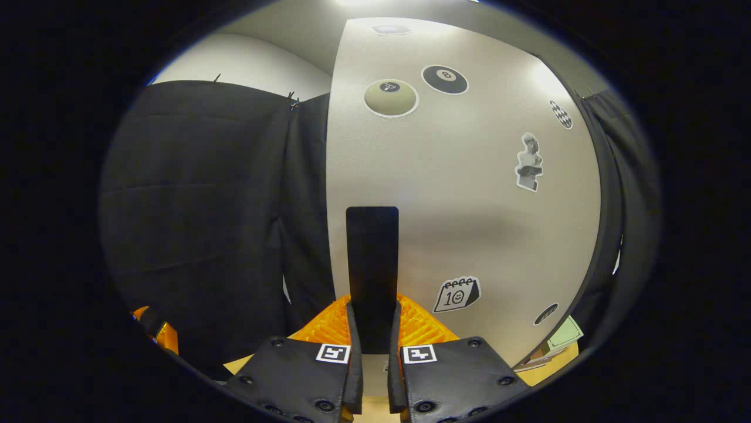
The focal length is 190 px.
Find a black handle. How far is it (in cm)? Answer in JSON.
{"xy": [372, 276], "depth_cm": 11.7}
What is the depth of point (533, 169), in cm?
14.0
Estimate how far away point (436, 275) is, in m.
0.152
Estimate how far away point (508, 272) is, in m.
0.151
